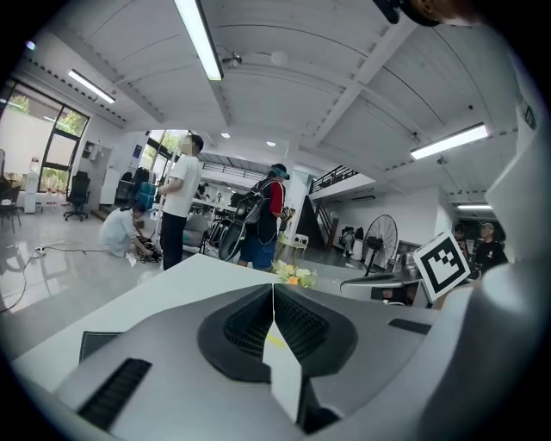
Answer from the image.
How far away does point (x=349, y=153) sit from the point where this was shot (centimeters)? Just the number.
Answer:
248
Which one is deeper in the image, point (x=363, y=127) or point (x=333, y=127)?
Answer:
point (x=333, y=127)
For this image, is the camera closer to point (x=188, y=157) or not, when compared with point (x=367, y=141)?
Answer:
Yes.
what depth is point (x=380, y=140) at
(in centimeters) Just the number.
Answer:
173
